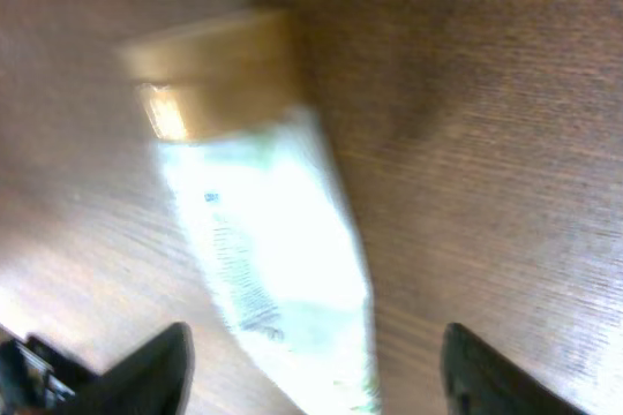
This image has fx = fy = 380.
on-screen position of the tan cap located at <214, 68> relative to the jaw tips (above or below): Above
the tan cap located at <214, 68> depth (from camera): 9.4 centimeters
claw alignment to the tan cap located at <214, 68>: Left: 2.5 centimeters and up: 6.4 centimeters
